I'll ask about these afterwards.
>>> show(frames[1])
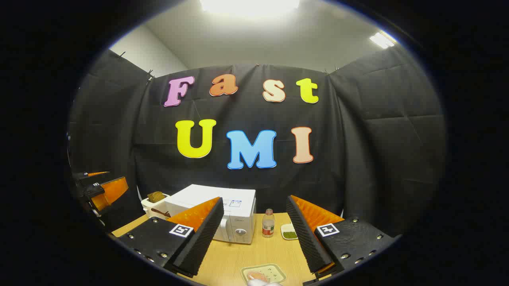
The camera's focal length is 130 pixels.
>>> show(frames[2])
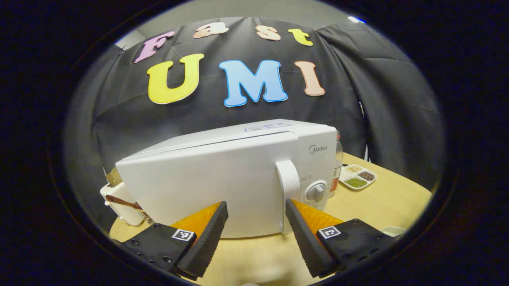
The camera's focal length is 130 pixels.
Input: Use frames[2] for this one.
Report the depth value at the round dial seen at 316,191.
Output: 19.8 cm
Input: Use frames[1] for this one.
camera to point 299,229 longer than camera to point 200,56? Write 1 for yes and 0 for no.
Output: 0
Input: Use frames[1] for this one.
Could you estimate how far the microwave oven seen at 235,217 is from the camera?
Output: 39.8 cm
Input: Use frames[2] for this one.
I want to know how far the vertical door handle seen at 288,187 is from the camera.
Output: 14.2 cm
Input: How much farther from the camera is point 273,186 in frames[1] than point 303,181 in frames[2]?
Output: 68.0 cm
